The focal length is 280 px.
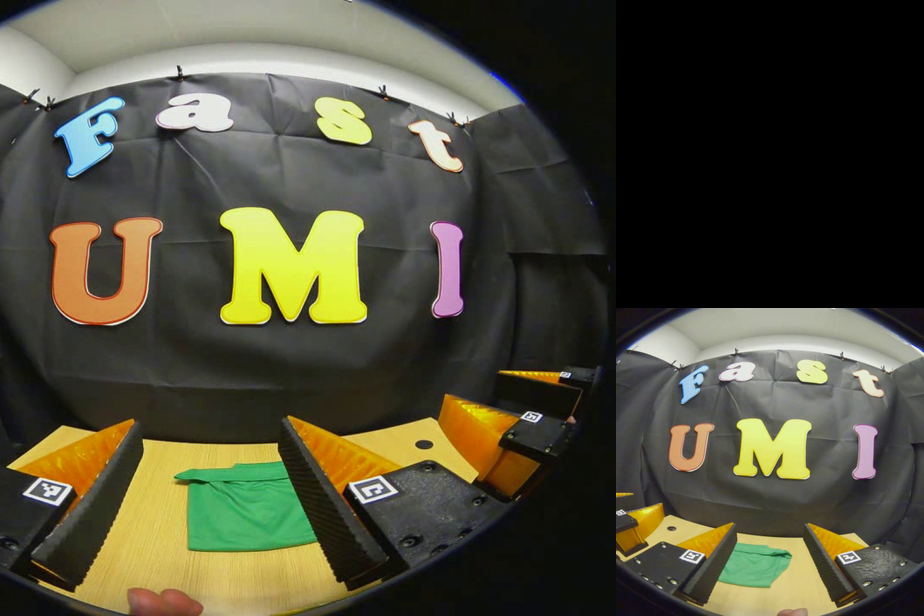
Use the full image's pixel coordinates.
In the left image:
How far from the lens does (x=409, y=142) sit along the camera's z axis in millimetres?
717

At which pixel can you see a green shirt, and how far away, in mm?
(246, 510), 322 mm

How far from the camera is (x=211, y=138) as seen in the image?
539 millimetres

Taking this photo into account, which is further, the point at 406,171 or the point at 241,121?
the point at 406,171

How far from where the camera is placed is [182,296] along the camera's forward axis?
51.2 centimetres

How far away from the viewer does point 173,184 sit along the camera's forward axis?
514 millimetres

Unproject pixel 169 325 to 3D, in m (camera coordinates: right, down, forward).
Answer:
(-0.279, 0.041, 0.504)

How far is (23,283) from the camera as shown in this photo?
1.188 feet

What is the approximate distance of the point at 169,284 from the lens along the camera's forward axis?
50.6cm

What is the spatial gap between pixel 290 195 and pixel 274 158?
13.0 centimetres

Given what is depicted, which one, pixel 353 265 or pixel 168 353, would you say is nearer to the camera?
pixel 168 353

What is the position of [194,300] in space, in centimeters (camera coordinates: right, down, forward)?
(-22.8, -1.8, 51.9)

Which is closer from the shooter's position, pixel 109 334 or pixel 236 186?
pixel 109 334

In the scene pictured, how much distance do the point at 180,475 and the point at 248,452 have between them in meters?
0.18

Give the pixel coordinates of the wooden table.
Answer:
(156, 530)

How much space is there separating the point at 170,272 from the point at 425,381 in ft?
2.30

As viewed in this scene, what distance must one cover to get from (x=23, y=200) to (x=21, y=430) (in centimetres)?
71.7

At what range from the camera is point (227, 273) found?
1.762 feet

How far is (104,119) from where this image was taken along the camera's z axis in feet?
1.45
